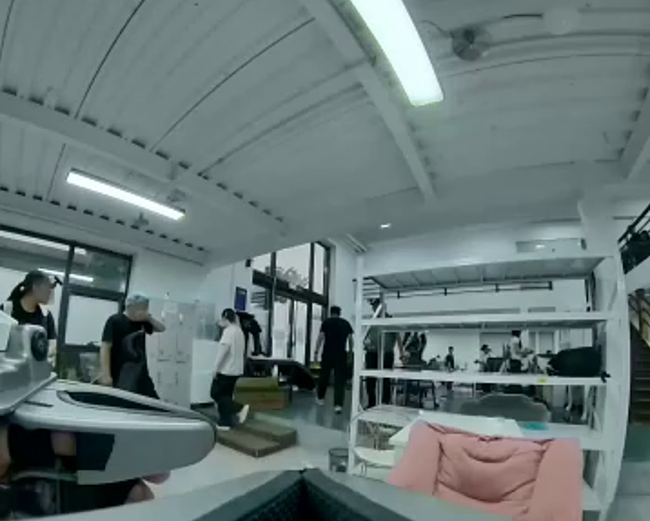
Input: Along the viewing direction, how far away is the spot at column 491, row 471 in cm?
Output: 70 centimetres
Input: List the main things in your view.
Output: People, shelves, ceiling lights, windows, stairs, a pink padded item
Input: Please determine how far apart point column 216, row 202 and the spot at column 491, row 471 are. [cm]
Output: 317 centimetres
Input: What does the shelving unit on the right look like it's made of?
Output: It looks like it's made of metal painted white.
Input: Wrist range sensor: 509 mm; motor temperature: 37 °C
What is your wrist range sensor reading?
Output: 509 mm
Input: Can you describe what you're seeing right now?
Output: I see a large indoor workspace with a white ceiling and bright strip lights, several people standing or walking on the left, and a white shelving unit with something pink and padded in front of it on the right.
